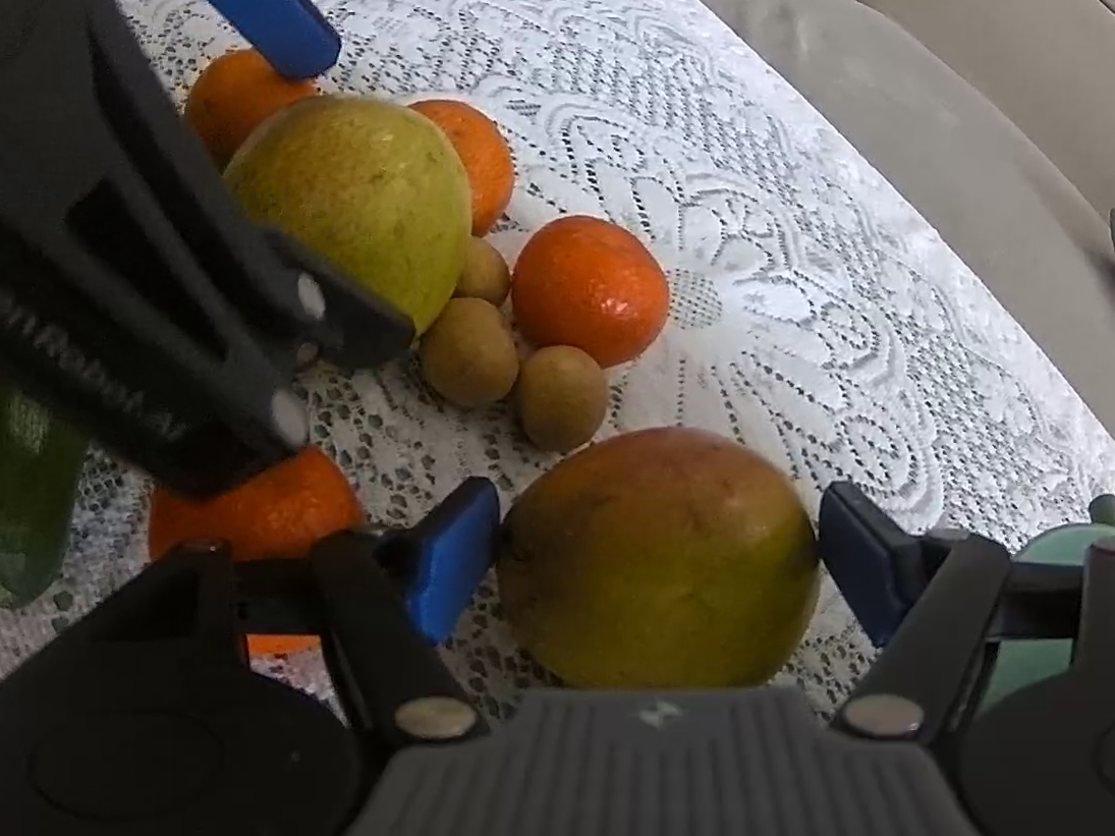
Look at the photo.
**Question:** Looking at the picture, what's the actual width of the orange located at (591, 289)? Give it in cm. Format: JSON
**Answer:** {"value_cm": 4.5}

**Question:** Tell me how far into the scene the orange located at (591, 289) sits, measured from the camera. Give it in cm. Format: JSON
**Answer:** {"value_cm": 20.7}

